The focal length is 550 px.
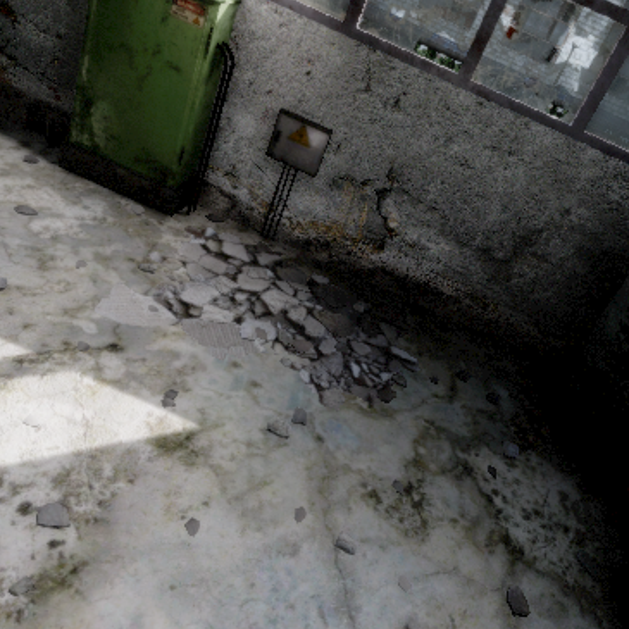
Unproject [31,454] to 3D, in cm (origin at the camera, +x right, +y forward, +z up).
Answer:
(-176, 399, -85)

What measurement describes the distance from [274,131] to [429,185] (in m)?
1.86

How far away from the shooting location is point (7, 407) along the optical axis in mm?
4189

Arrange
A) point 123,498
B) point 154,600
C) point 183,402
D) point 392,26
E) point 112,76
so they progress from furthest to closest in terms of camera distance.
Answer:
1. point 392,26
2. point 112,76
3. point 183,402
4. point 123,498
5. point 154,600

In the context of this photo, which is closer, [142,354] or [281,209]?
[142,354]

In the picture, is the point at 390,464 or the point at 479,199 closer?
the point at 390,464

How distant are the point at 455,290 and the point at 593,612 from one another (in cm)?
347

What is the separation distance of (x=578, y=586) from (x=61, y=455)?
3.89 metres

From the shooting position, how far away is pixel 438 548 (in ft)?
14.1

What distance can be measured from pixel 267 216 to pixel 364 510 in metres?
3.71

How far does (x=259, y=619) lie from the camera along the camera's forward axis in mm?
3603

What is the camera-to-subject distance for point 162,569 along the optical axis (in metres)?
3.67

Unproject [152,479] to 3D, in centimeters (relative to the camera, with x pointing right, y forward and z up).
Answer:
(-104, 408, -106)

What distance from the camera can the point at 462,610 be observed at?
3981 millimetres

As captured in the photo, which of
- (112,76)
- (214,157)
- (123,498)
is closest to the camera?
(123,498)

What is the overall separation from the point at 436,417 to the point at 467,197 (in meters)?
2.43

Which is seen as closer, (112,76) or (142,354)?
(142,354)

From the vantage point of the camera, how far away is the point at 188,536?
12.7 feet

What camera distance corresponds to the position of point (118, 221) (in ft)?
20.4

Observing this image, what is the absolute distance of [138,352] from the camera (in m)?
4.90

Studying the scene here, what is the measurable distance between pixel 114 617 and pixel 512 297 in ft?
16.1

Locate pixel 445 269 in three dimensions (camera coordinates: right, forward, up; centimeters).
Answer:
(160, 650, 56)

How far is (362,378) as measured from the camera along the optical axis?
17.9ft
